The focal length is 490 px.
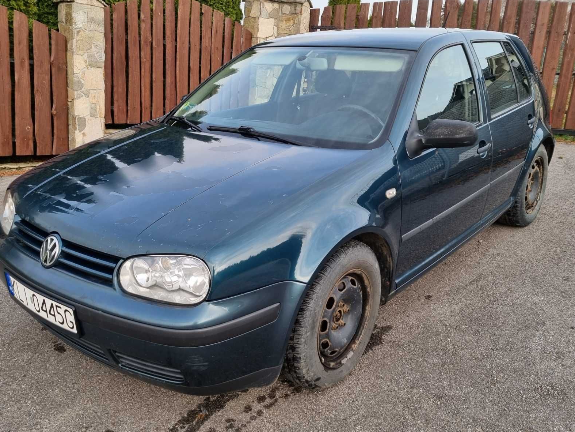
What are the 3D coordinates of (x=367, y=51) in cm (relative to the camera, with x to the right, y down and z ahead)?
(47, -97, 292)

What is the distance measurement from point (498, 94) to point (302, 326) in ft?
8.04

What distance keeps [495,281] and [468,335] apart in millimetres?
858

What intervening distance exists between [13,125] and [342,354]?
5.52 metres

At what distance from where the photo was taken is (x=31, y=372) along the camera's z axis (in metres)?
2.36

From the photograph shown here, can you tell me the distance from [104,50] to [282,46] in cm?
406

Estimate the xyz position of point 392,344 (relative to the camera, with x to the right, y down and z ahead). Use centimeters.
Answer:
(58, 71, 277)

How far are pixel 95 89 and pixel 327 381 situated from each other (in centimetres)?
548

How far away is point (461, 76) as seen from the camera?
314 centimetres

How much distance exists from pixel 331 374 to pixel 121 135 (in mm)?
1874

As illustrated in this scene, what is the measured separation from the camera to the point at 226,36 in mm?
8108

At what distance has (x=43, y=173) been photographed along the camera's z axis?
2.48 m

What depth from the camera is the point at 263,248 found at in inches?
73.6

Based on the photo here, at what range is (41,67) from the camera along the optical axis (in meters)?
5.98

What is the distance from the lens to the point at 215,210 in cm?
195

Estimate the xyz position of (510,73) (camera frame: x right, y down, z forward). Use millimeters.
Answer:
(1706, -1089, 3841)

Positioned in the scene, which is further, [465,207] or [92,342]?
[465,207]

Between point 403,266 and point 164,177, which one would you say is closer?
point 164,177

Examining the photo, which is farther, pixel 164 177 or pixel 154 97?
pixel 154 97

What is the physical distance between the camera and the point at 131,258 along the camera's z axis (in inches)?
71.5

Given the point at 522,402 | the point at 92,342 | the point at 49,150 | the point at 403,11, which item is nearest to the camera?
the point at 92,342

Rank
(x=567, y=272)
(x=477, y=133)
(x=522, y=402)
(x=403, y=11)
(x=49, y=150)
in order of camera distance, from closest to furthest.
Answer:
(x=522, y=402) < (x=477, y=133) < (x=567, y=272) < (x=49, y=150) < (x=403, y=11)

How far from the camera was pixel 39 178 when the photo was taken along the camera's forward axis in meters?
2.43
